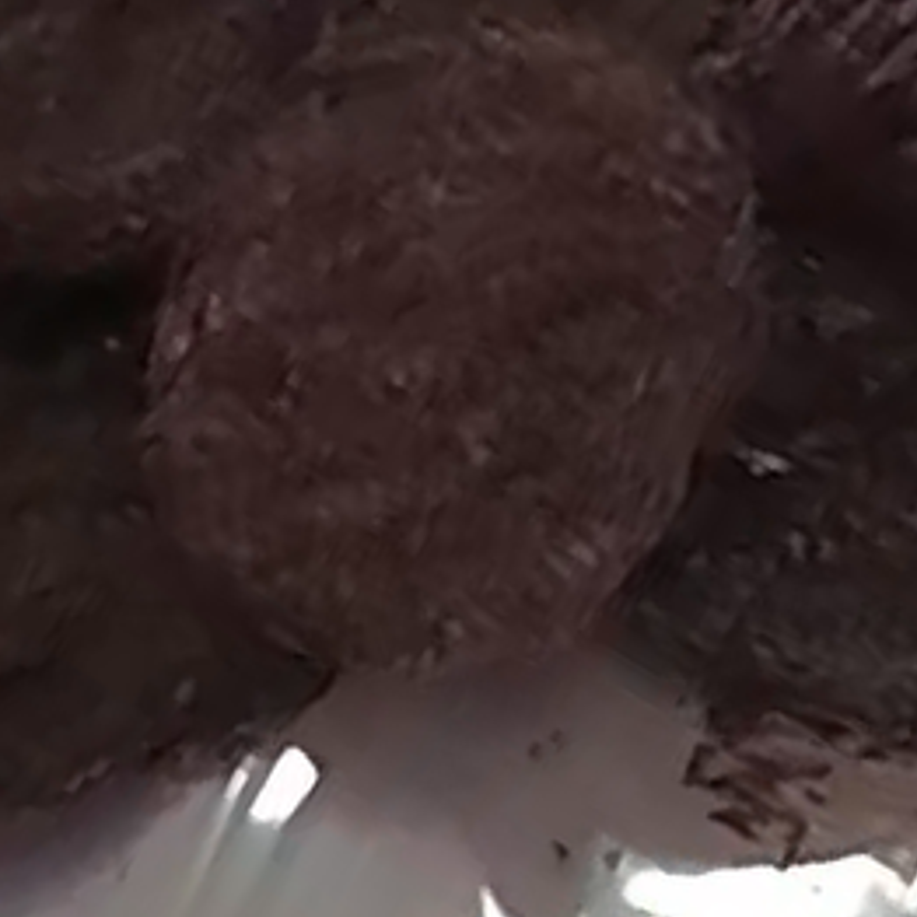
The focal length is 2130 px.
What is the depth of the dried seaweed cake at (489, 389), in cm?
68.4
